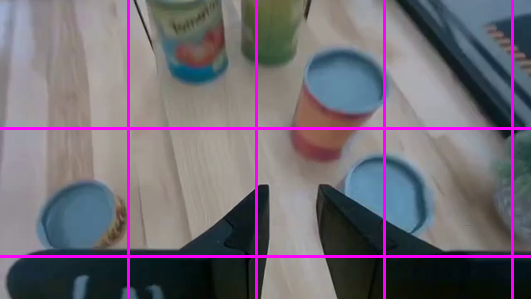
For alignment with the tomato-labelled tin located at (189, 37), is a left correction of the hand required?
Yes
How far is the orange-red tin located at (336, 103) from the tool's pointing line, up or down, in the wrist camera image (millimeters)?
19 up
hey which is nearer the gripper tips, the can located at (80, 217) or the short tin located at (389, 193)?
short tin
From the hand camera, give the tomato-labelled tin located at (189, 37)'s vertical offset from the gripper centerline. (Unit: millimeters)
67 up
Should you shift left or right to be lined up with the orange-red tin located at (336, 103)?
right
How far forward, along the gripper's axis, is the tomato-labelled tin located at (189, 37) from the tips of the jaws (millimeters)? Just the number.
162
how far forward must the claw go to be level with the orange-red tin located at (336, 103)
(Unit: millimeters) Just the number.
99
